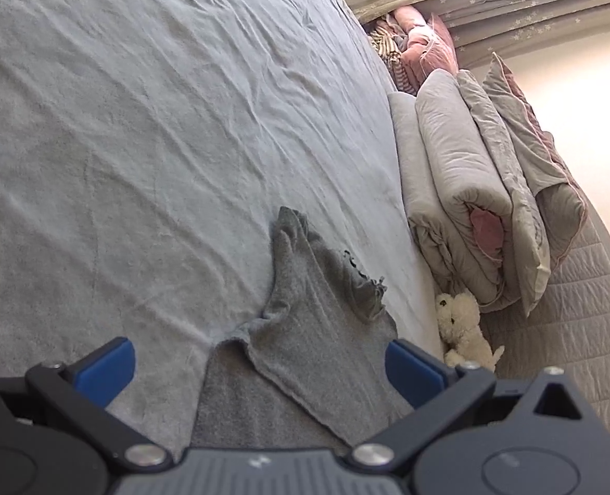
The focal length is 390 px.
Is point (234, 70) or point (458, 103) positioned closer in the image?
point (234, 70)

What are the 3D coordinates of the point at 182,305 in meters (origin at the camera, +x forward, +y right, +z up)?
(0.224, -0.073, -0.035)

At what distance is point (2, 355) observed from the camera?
12.0 centimetres

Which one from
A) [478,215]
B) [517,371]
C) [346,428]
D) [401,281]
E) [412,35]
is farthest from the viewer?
[412,35]

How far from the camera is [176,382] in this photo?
0.203 meters

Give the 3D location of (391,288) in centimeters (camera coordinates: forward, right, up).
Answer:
(61.8, 14.1, -6.5)

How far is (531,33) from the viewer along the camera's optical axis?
195.1cm

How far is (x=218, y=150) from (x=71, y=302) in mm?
183

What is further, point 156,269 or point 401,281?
point 401,281

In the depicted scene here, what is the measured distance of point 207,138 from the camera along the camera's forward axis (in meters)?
0.292

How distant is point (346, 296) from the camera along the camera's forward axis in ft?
1.408

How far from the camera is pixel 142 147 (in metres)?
0.226

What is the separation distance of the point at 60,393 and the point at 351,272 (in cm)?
37.1

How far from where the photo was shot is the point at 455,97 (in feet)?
3.474

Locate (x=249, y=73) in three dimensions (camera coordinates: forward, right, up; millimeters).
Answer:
(392, -57, 190)

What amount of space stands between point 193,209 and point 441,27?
2.230 metres

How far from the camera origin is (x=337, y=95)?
662mm

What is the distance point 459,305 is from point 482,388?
0.855 metres

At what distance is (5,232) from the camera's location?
5.29 inches

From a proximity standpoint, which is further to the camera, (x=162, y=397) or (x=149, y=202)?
(x=149, y=202)

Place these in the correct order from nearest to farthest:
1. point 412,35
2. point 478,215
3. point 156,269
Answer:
point 156,269
point 478,215
point 412,35

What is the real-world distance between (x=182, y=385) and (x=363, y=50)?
117.2cm

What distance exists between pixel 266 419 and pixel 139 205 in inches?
6.70
